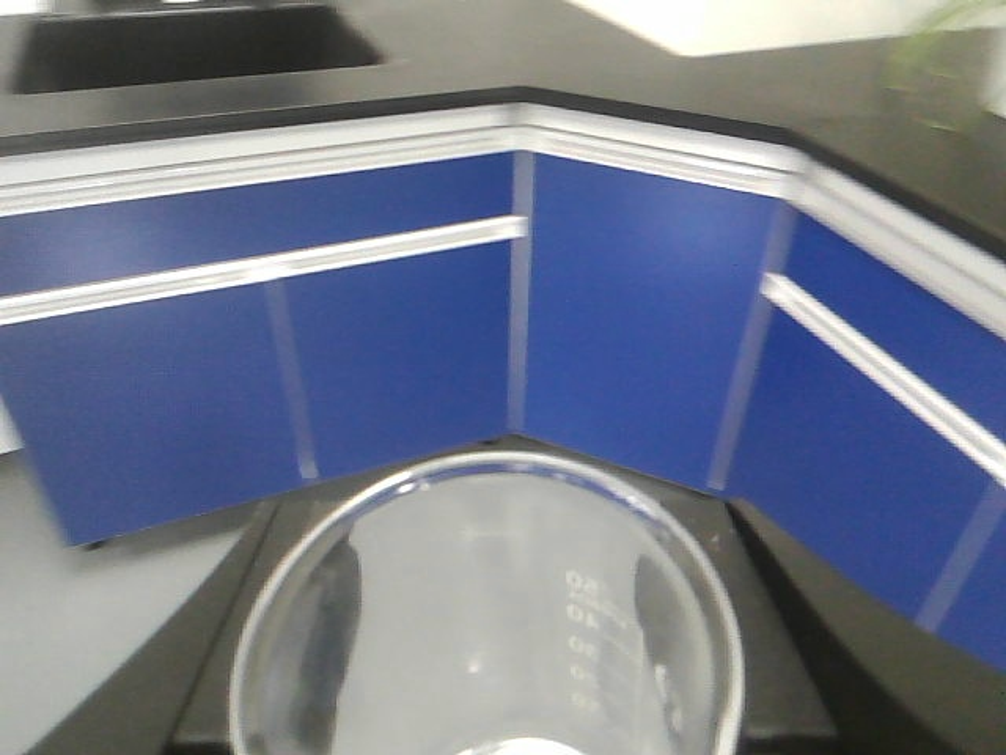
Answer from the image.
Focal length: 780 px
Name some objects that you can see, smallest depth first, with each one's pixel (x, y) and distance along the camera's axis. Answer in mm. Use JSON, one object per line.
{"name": "blue kitchen cabinet", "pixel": [959, 357], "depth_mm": 846}
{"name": "blue kitchen cabinet", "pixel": [117, 239], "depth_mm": 997}
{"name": "black stovetop", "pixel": [832, 103], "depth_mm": 1049}
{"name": "blue kitchen cabinet", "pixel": [826, 452], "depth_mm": 1074}
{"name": "blue kitchen cabinet", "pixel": [140, 416], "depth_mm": 1151}
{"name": "blue kitchen cabinet", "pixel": [643, 287], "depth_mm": 1179}
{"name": "blue kitchen cabinet", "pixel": [403, 359], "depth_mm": 1271}

